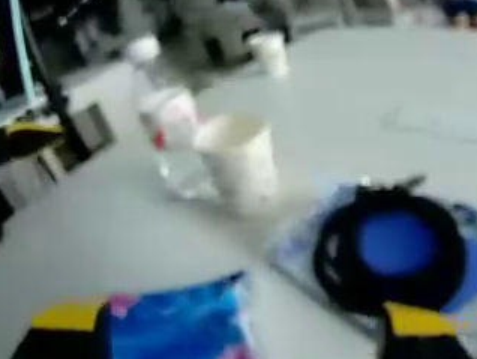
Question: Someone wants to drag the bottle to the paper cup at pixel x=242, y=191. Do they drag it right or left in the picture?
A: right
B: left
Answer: A: right

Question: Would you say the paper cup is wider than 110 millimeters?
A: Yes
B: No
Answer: B: No

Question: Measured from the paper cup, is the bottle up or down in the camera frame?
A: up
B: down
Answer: A: up

